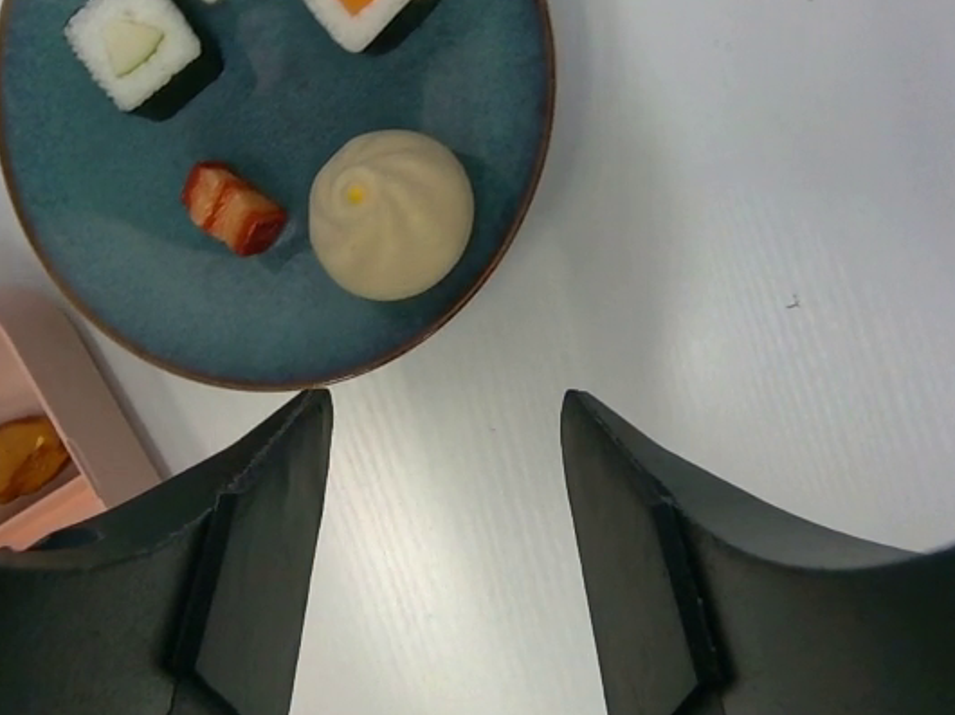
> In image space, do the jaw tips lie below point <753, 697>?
no
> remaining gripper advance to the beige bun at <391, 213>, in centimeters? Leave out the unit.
8.7
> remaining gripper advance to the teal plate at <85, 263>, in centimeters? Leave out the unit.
11.1
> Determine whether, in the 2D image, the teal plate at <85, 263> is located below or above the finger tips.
above
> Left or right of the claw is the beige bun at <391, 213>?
left
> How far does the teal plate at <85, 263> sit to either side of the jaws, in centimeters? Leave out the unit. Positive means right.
-14.1
